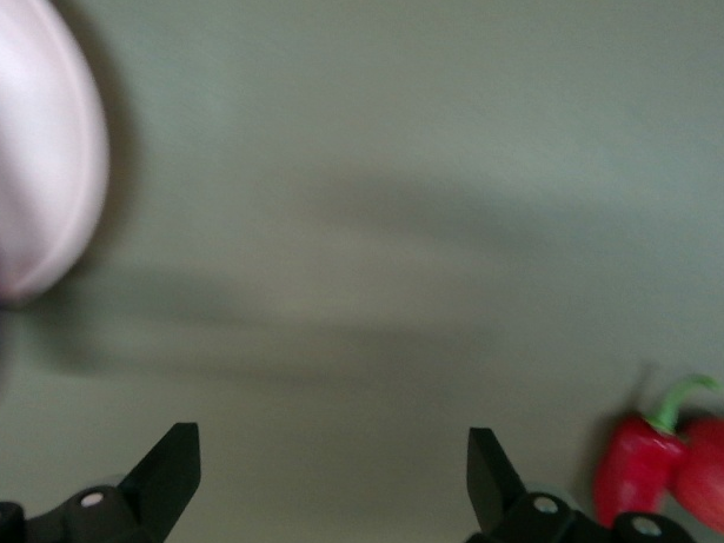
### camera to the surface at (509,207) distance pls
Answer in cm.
About 28.6 cm.

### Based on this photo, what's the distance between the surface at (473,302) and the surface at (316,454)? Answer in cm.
About 15.1 cm.

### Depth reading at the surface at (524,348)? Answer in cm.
About 31.4 cm.

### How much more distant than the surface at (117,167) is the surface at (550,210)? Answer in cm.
About 4.0 cm.

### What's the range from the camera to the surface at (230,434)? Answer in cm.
About 30.2 cm.

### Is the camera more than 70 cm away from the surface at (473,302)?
No.

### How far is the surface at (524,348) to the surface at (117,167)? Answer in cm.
About 27.7 cm.

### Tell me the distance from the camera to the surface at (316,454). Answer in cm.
About 31.4 cm.

